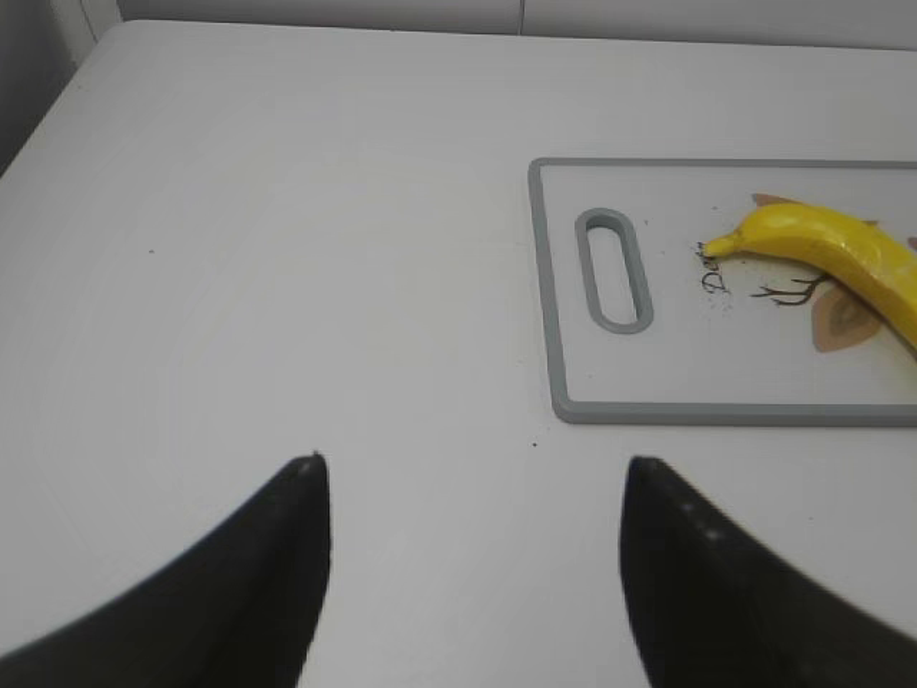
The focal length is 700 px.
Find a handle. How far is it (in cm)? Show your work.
Pixel: (603, 218)
Opposite edges: (584, 278), (642, 264)
Apparent size = sqrt((642 - 584)^2 + (278 - 264)^2) = 60 px
Physical size: about 4.1 cm
Depth = focal length * physical size / apparent size = 700 * 4.1 / 60 = 47.8 cm
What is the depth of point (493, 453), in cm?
37.8
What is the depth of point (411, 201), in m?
0.506
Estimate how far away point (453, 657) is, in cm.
31.4
